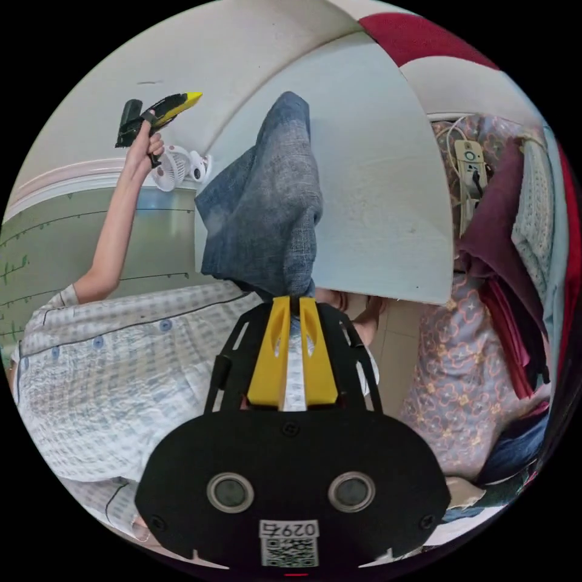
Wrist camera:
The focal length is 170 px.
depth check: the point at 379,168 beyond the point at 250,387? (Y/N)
Y.

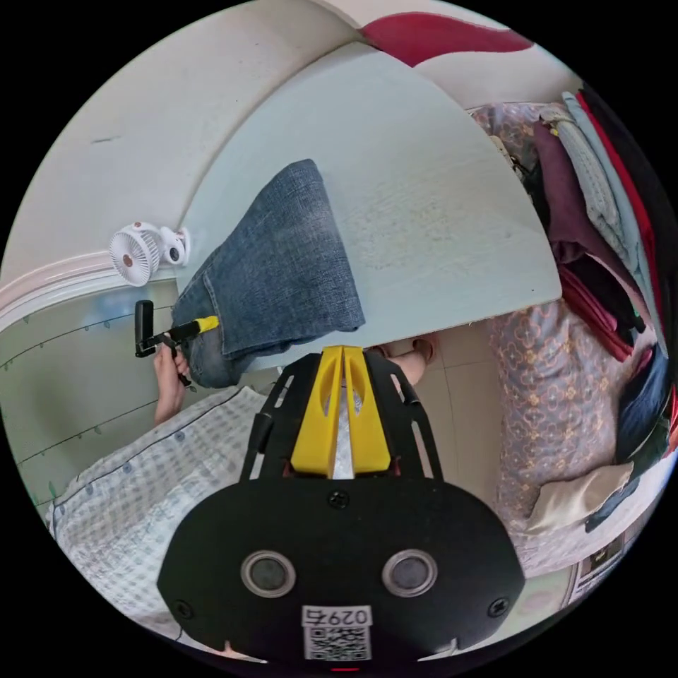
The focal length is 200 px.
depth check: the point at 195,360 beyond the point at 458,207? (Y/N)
Y.

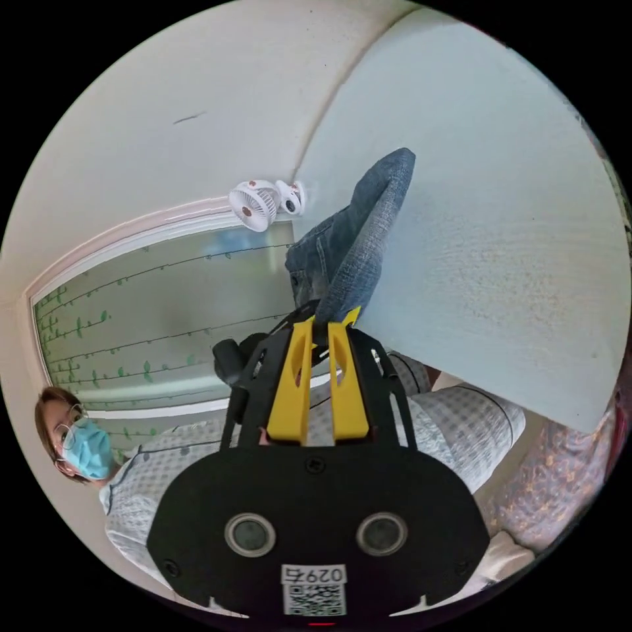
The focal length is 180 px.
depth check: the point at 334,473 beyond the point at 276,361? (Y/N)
N.

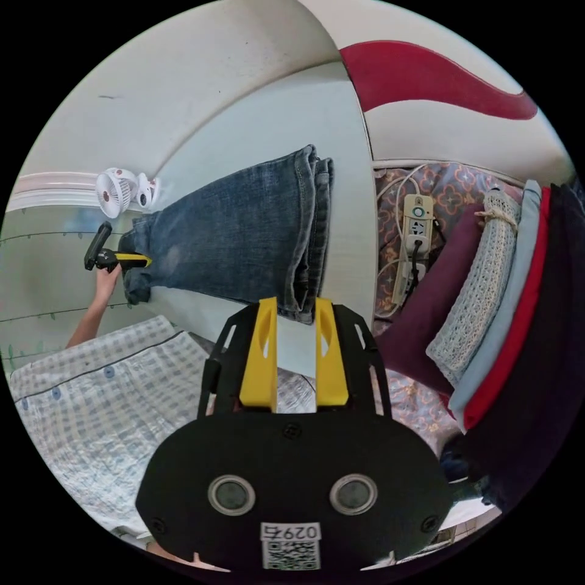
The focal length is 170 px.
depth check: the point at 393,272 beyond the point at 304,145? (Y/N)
Y.

